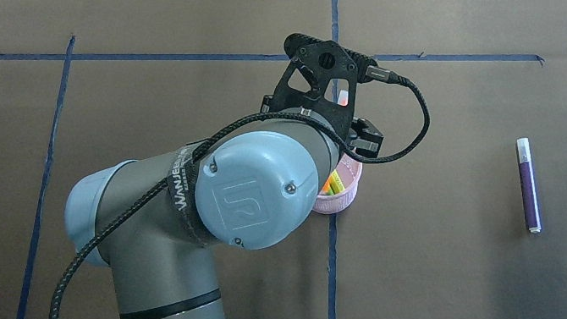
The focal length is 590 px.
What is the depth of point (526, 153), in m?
0.84
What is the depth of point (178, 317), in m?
0.42
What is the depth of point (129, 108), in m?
0.86
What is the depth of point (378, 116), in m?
0.87
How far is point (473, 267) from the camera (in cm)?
78.9
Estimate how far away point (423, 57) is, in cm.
89.8
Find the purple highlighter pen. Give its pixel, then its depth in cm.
(525, 153), 83.7 cm
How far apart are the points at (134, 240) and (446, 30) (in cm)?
62.0
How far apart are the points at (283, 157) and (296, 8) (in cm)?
57.5
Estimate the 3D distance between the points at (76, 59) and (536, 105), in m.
0.69
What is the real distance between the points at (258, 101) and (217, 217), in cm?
48.5
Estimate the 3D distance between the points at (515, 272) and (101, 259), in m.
0.54
